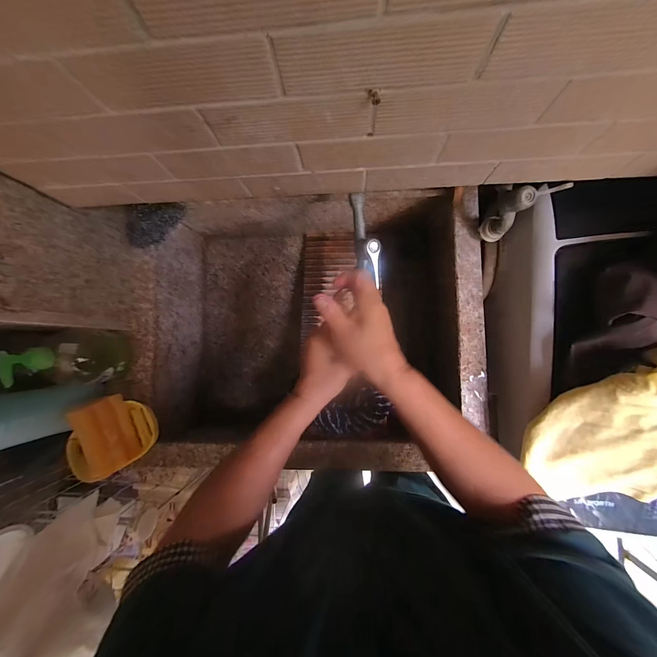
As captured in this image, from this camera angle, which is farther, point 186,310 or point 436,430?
point 186,310

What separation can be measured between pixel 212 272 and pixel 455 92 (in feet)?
2.135

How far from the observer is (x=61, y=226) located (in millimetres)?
395

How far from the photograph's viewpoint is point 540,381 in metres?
0.401

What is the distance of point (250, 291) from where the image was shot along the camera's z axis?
731 millimetres

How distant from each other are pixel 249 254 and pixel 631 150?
0.683 metres

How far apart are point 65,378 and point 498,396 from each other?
0.675m

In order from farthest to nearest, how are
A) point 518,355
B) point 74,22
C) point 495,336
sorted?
point 495,336 → point 518,355 → point 74,22

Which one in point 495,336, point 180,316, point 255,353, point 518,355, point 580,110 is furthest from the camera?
point 255,353

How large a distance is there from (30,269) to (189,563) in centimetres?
38.4

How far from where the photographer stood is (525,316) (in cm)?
41.9

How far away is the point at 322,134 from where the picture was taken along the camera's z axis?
27.6 cm

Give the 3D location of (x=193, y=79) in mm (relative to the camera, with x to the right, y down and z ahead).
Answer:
(-104, -192, 219)

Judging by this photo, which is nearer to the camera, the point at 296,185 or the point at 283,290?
the point at 296,185

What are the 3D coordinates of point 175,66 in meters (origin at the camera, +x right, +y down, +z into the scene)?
(-0.113, -0.193, 0.209)

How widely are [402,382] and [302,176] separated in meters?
0.270

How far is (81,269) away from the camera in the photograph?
0.418 m

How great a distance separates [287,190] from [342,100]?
145 millimetres

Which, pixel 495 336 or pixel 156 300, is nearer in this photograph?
pixel 495 336

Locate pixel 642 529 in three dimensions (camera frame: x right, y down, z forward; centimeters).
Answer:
(43.9, 28.2, 39.8)

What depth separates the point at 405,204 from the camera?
1.792ft

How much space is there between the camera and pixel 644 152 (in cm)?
31.0

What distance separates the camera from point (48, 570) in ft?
1.027
